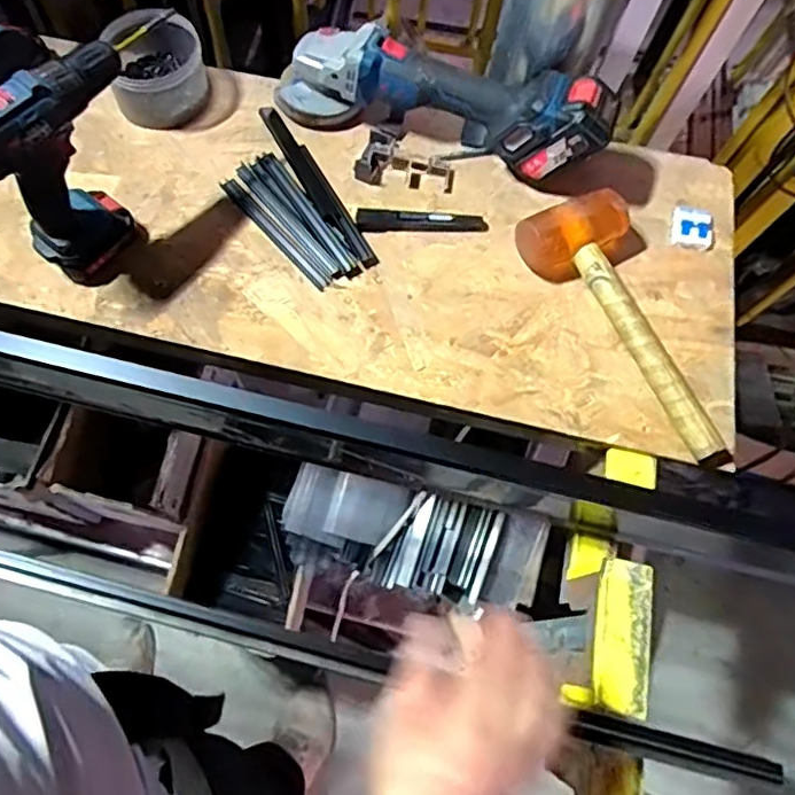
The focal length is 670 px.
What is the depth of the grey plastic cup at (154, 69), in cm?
81.4
